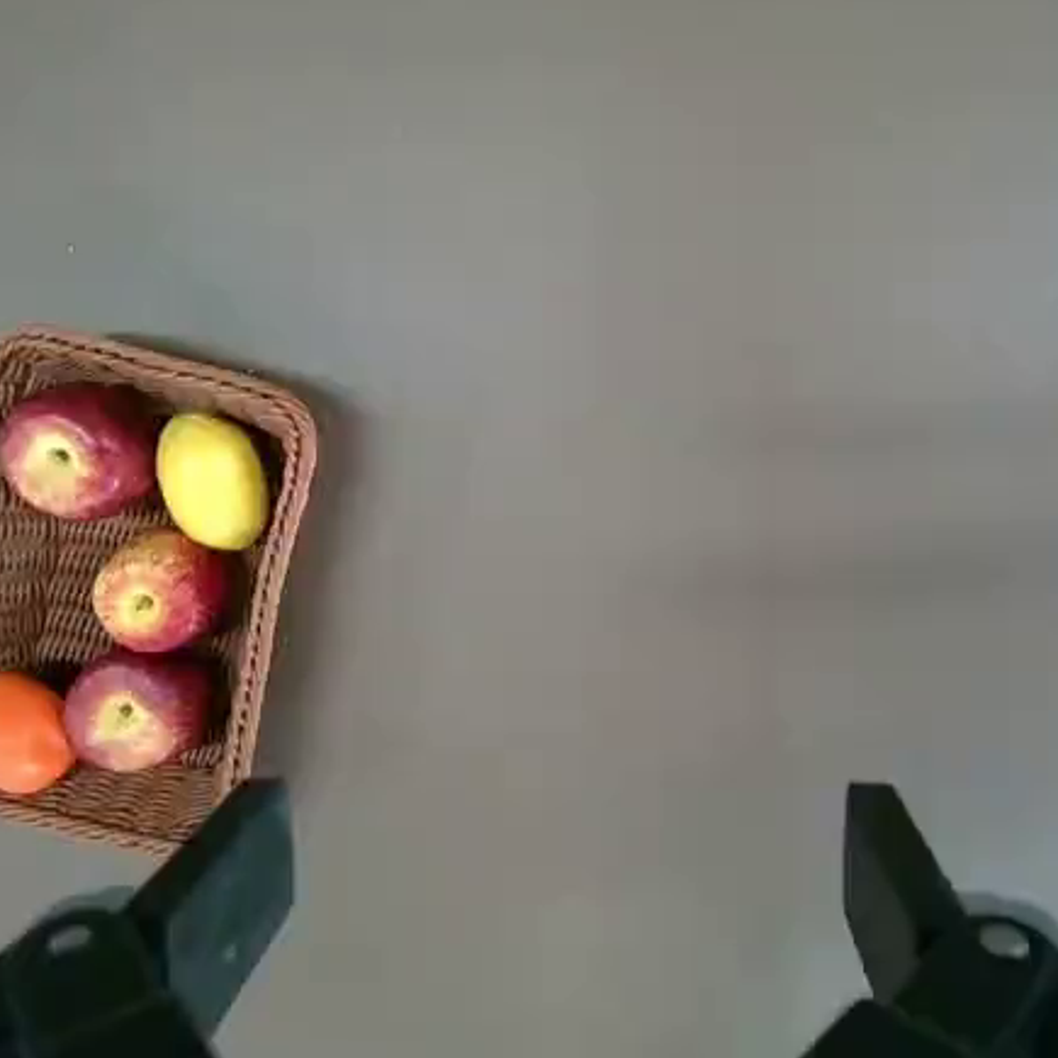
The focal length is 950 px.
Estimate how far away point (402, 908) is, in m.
0.64
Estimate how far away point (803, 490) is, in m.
0.61
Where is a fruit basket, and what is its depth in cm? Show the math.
Pixel: (23, 563)
Edges: (60, 830), (161, 354)
Apparent size = sqrt((161 - 60)^2 + (830 - 354)^2) = 487 px
Real size ≈ 29.9 cm
Depth = focal length * real size / apparent size = 950 * 29.9 / 487 = 58.3 cm
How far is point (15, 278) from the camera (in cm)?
58.4
